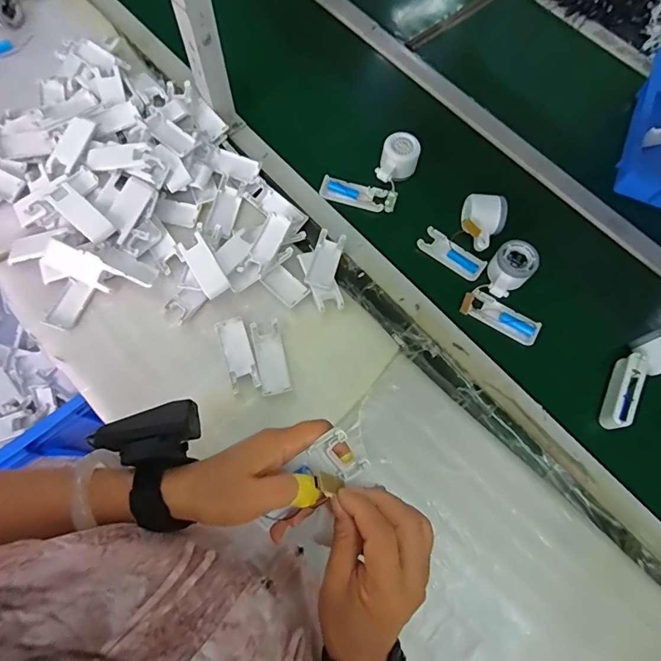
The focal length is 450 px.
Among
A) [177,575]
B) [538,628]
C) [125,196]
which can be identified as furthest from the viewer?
[125,196]

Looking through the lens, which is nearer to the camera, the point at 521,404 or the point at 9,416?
the point at 521,404

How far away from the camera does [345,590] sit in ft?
0.985

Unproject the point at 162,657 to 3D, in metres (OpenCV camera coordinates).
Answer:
(-0.091, 0.177, 0.242)

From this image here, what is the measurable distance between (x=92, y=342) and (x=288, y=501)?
17.49 inches

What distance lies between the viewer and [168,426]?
1.078ft

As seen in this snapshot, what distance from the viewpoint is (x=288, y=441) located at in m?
0.330

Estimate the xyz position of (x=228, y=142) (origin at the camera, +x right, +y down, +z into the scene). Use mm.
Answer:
(-166, -306, 729)

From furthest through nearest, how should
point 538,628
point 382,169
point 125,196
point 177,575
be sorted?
point 382,169 > point 125,196 > point 538,628 > point 177,575

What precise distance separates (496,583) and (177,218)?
0.658m

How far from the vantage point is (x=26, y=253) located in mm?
635

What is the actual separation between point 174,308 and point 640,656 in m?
0.702

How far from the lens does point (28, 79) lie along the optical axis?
0.768m

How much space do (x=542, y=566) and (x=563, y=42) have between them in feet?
3.148

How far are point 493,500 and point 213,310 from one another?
44.7 centimetres

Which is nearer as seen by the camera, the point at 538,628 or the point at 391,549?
the point at 391,549

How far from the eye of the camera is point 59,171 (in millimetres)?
659

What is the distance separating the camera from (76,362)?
23.81 inches

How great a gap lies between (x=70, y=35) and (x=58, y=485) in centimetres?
85.3

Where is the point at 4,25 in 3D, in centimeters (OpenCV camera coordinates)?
(-59.2, -55.4, 81.1)

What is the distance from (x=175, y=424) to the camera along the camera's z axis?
0.329m

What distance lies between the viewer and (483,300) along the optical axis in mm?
660
